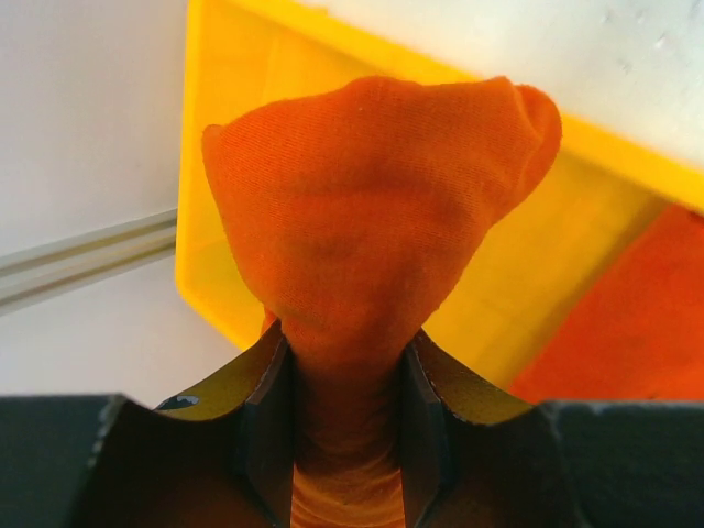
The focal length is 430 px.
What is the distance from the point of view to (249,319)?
1.220 ft

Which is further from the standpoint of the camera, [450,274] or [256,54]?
[256,54]

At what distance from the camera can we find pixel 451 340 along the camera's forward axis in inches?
11.41

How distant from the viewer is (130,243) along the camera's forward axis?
1.264 feet

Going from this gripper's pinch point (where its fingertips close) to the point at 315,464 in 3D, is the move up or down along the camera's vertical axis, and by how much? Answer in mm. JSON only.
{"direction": "down", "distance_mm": 34}

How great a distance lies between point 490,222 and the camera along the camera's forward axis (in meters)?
0.102

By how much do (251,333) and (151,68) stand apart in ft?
0.698

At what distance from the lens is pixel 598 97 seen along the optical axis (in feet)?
0.656

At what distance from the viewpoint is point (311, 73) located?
0.284 m

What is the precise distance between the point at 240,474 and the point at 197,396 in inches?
0.72

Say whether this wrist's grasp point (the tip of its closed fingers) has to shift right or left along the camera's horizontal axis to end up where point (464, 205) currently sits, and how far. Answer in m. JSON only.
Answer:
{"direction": "right", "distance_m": 0.025}

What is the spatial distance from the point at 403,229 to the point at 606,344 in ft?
0.545

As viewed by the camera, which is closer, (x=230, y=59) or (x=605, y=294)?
(x=605, y=294)

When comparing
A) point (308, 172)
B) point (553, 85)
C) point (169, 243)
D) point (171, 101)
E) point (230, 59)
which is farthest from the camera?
point (169, 243)

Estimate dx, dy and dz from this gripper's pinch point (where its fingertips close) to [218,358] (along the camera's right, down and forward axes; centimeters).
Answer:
(-11.2, 5.6, 21.0)

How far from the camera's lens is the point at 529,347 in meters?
0.257

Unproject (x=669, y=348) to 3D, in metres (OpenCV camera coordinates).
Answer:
(0.137, 0.034, 0.186)

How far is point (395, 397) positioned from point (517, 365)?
0.181 meters

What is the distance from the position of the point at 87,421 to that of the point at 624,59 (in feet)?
0.770

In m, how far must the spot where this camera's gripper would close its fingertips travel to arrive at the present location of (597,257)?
0.144

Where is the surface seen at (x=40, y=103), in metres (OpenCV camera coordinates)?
(-0.198, -0.105, 0.269)

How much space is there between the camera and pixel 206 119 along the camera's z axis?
305mm

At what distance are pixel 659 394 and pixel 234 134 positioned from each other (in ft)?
0.684

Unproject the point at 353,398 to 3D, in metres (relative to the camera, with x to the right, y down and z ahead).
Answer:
(0.000, 0.031, 0.105)

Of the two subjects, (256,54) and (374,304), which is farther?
(256,54)

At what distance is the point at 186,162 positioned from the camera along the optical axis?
32.2 centimetres

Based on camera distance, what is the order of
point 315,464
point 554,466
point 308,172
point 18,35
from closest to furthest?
1. point 554,466
2. point 308,172
3. point 315,464
4. point 18,35
